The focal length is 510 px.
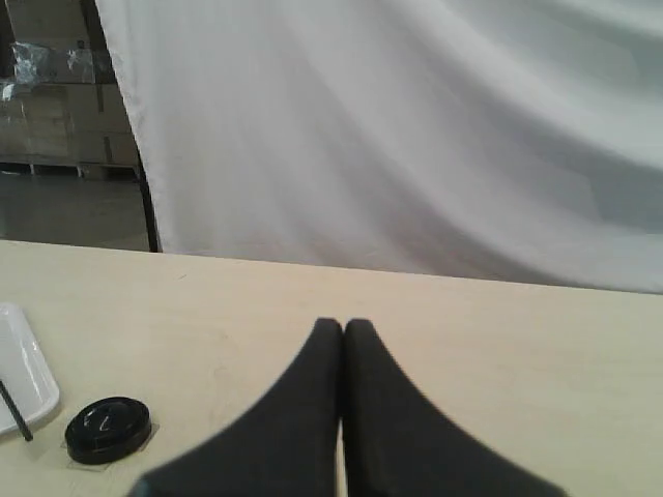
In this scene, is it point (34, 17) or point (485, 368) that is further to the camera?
point (34, 17)

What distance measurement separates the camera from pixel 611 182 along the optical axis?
1.08 m

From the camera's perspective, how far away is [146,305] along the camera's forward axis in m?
0.65

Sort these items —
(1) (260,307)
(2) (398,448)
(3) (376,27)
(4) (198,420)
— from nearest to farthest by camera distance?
(2) (398,448)
(4) (198,420)
(1) (260,307)
(3) (376,27)

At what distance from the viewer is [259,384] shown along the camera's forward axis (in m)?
0.49

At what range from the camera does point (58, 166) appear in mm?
4464

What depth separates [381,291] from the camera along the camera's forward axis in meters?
0.68

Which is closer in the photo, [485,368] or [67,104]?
[485,368]

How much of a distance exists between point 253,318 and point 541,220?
29.48 inches

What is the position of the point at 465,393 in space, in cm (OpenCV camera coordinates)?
(12.5, 15.4, 47.6)

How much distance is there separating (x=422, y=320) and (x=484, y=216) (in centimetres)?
57.1

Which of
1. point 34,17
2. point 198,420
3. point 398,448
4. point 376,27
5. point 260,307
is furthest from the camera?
point 34,17

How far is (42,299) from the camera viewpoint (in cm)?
66.5

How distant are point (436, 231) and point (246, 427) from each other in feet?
3.58

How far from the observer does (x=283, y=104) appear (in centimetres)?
114.1

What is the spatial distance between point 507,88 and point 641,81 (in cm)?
28.2

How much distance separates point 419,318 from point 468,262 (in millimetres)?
564

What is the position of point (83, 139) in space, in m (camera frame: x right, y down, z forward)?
(-2.079, -0.751, 4.337)

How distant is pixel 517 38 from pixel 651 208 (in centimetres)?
45.1

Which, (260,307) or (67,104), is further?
(67,104)

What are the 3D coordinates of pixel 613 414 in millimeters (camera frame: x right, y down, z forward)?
(246, 162, 448)

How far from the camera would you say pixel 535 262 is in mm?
1096

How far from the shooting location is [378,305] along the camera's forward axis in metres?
0.64
